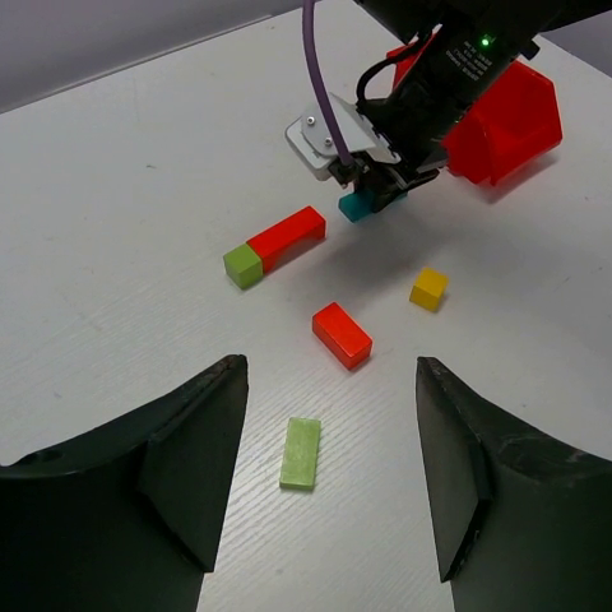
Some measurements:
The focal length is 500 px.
### How far into the scene is the lime green bar at (298, 468), counting from the camera in inches? Return JSON.
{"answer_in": 14.3}

### gripper to the lime green cube at (242, 262): go left or go right? Return JSON.
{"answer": "left"}

### how far ahead of the gripper tips is the red bar at (304, 226) along its axis
Measure in inches. Return JSON.
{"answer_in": 10.8}

### For the next grasp on the lime green bar at (298, 468), shift left or shift right? Return JSON.
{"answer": "left"}

